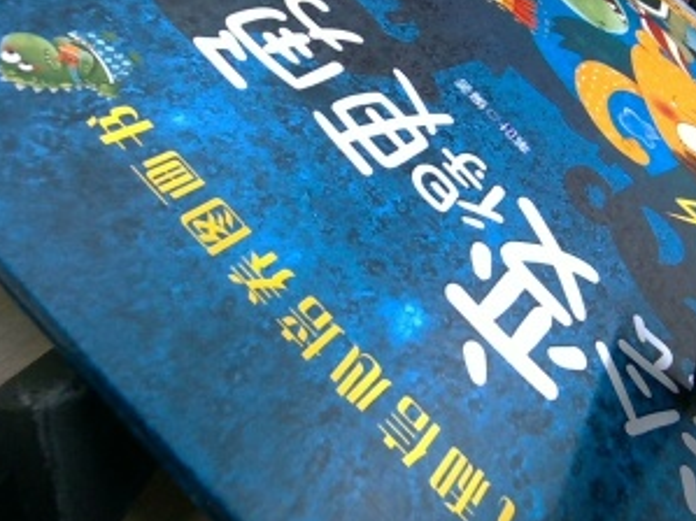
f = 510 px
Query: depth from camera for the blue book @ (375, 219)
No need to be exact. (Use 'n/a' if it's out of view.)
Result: About 9 cm
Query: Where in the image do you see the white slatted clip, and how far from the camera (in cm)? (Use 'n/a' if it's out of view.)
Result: n/a
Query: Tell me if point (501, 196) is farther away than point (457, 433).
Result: Yes
